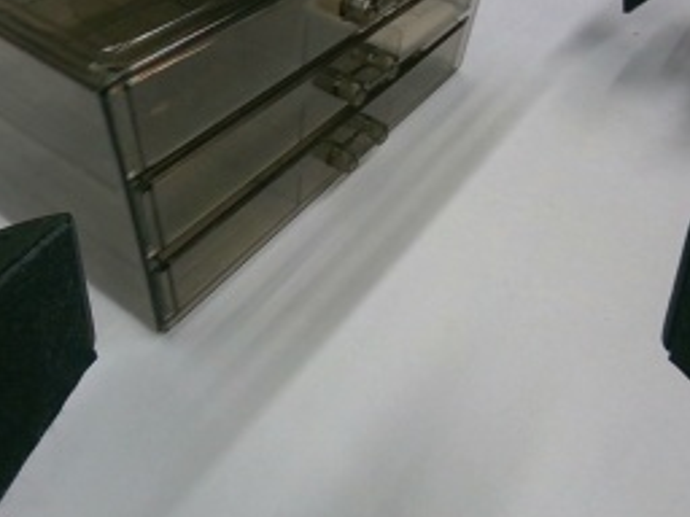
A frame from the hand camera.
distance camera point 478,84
Seen from the camera, point 478,84 lies at a depth of 0.343 m.
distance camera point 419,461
Seen from the camera, point 419,461 lies at a depth of 0.194 m.
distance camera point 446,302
Seen from the camera, point 446,302 lies at a depth of 0.237 m.
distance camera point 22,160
Seen from the camera, point 22,160 lies at a depth of 0.187 m.
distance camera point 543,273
Seen from the camera, point 543,273 lies at a depth of 0.253 m.
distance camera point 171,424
Seen from the camera, point 171,424 lies at a depth of 0.192 m.
